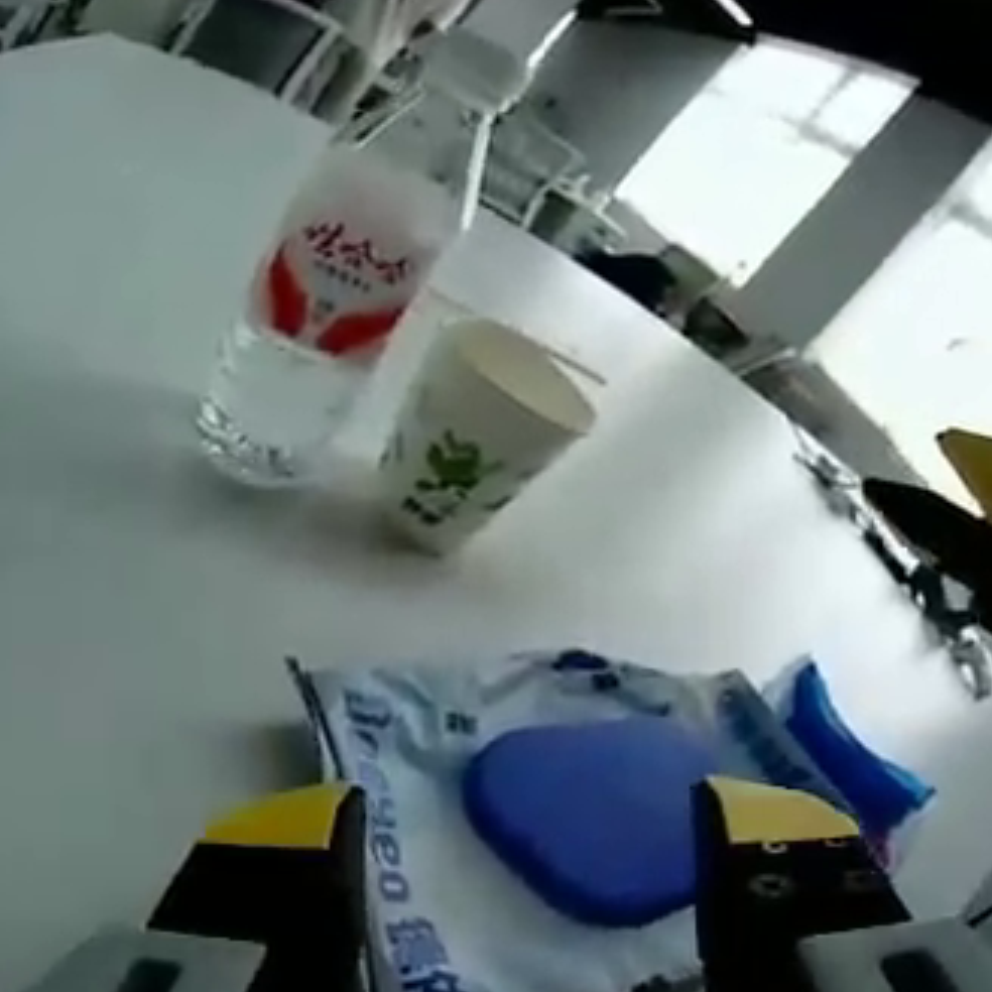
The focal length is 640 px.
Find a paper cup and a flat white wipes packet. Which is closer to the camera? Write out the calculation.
Paper cup: pixel (473, 440), depth ≈ 23.3 cm
Flat white wipes packet: pixel (509, 818), depth ≈ 16.7 cm
Depths: 16.7 < 23.3
Answer: flat white wipes packet
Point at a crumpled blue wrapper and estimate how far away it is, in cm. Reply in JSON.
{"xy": [842, 760], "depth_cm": 31.1}
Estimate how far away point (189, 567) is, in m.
0.18
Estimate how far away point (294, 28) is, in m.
1.54
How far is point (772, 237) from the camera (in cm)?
303.4
